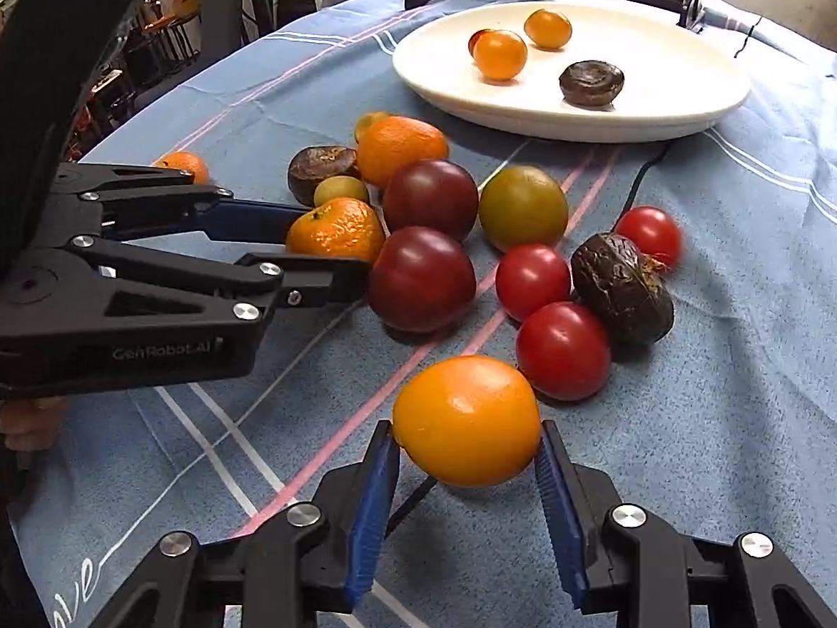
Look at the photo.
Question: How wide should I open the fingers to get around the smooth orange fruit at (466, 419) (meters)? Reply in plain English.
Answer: The smooth orange fruit at (466, 419) is roughly 0.038 m across.

